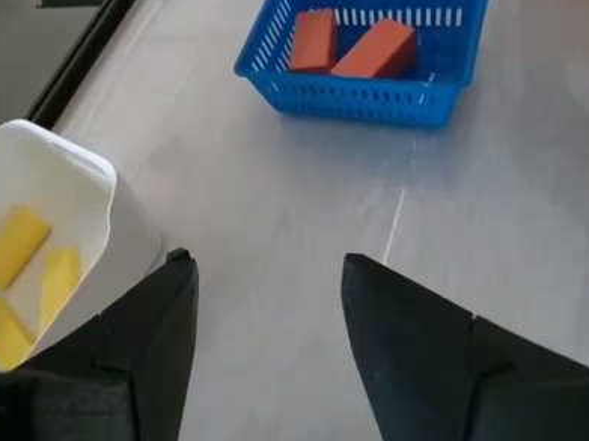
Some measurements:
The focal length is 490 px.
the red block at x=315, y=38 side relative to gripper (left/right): right
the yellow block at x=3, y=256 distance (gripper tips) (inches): 13
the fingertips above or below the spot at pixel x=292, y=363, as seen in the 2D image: above
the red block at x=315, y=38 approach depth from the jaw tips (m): 0.29
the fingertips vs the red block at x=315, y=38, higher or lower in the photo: lower
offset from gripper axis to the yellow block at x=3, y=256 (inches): left 7; down 5
